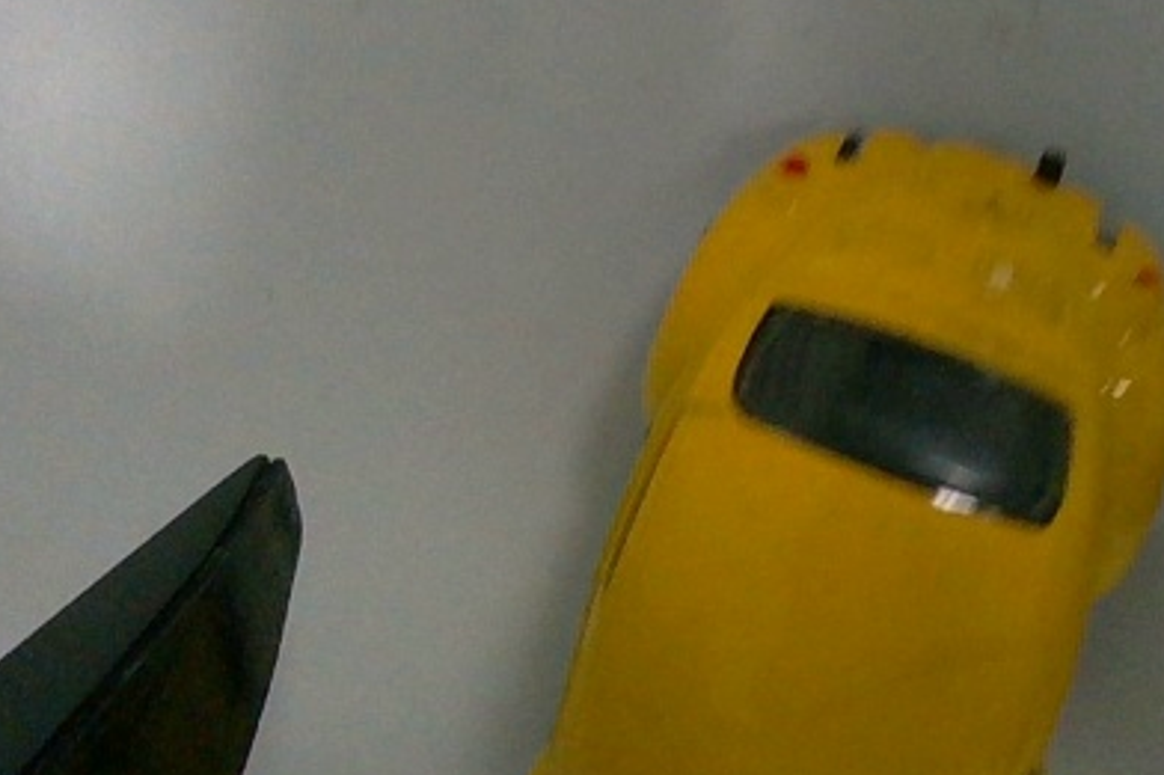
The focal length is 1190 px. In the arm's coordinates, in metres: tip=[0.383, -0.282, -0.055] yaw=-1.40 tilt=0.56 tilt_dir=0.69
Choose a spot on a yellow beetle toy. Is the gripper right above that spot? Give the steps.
Yellow beetle toy: pixel (889, 616)
Spot straight below the gripper: (753, 465)
Error right in the image ≈ 0.013 m
Error up in the image ≈ -0.006 m
Image right, in the arm's axes = (cos(yaw), sin(yaw)) = (cos(-1.40), sin(-1.40)) = (0.170, -0.985)
Image up, in the arm's axes = (-sin(yaw), cos(yaw)) = (0.985, 0.170)
Move = error right * image right + error up * image up = 0.013 * (0.170, -0.985) + (-0.006) * (0.985, 0.170) = (-0.004, -0.014) m
New position = tip + move = (0.383, -0.282) + (-0.004, -0.014) = (0.379, -0.296) m
Distance to move = sqrt((-0.004)^2 + (-0.014)^2) = 0.015 m
Lined up (within 0.02 m)? 0.015 < 0.02, so yes
